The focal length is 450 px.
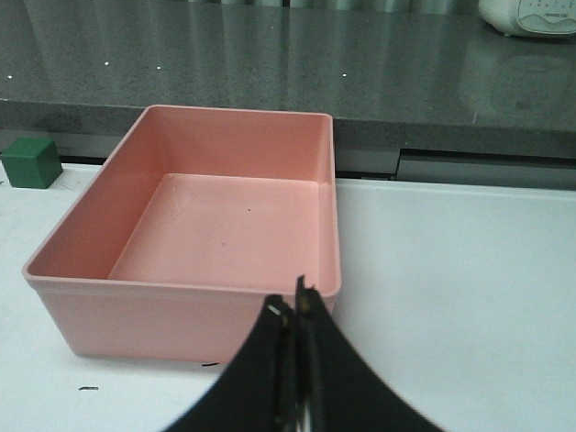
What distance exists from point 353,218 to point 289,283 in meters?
0.14

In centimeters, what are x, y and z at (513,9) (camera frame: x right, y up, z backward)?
(43.8, 40.2, -87.9)

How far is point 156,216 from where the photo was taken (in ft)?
1.82

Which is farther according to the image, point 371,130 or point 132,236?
point 371,130

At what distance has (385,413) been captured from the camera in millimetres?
66

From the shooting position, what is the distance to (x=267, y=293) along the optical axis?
33.1 cm

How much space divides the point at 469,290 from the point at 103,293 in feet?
1.17

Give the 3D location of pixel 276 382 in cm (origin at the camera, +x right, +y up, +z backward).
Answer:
(-0.2, -2.8, -7.6)

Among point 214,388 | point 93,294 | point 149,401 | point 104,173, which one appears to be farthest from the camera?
point 104,173

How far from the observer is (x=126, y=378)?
0.39 metres

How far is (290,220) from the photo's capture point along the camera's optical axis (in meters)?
0.56

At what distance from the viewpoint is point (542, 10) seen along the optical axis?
2.821 feet

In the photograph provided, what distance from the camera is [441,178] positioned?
0.65m

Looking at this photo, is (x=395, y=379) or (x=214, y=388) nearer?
(x=214, y=388)

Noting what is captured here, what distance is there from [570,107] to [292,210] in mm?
428

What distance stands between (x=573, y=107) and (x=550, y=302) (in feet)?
1.08

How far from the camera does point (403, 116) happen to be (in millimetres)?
603

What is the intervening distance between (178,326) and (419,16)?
3.135ft

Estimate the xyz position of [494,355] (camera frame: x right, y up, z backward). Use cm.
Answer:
(18.7, -12.6, -41.6)

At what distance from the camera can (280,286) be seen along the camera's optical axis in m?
0.47

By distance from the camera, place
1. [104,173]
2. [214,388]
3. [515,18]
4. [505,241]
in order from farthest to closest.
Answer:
[515,18], [505,241], [104,173], [214,388]

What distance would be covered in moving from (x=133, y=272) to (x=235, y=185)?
193 mm
